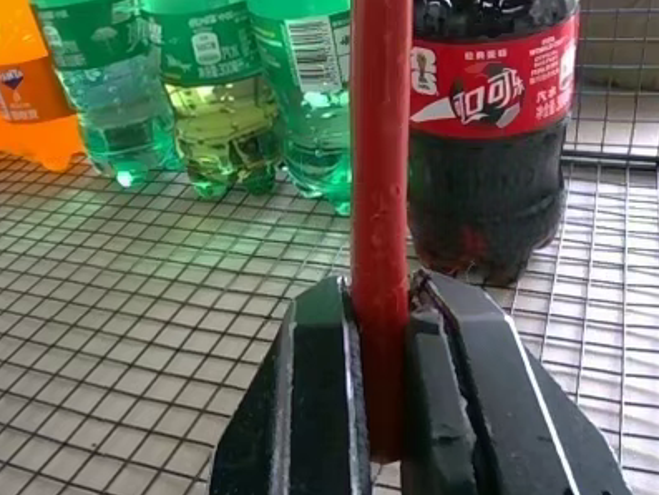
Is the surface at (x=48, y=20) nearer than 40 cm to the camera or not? Yes.
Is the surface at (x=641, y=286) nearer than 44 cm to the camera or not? Yes.
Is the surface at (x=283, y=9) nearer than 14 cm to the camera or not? No.
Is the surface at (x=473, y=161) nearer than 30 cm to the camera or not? Yes.
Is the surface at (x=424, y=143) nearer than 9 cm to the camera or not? No.
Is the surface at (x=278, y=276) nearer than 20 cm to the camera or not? No.
